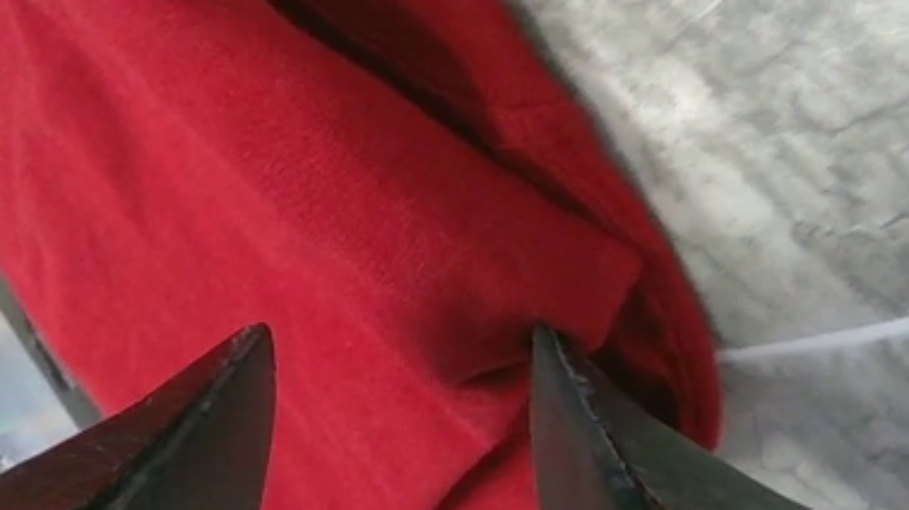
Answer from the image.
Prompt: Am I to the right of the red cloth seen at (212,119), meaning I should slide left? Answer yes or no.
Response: yes

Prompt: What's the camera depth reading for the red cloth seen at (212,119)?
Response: About 6.0 inches from the camera.

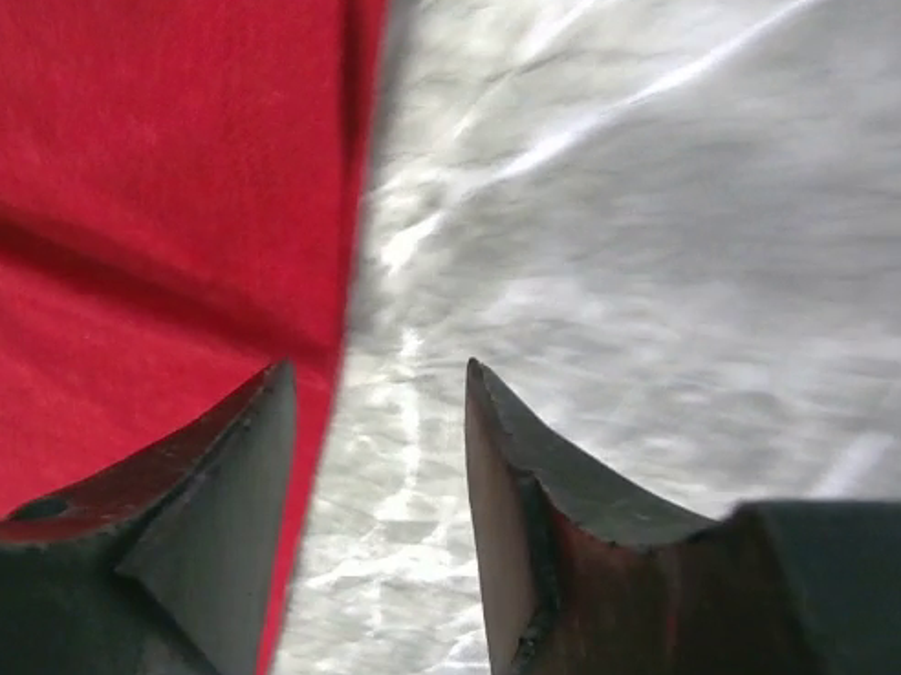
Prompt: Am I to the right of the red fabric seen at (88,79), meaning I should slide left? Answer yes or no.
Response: yes

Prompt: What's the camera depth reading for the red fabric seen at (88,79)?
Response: About 6.3 inches from the camera.

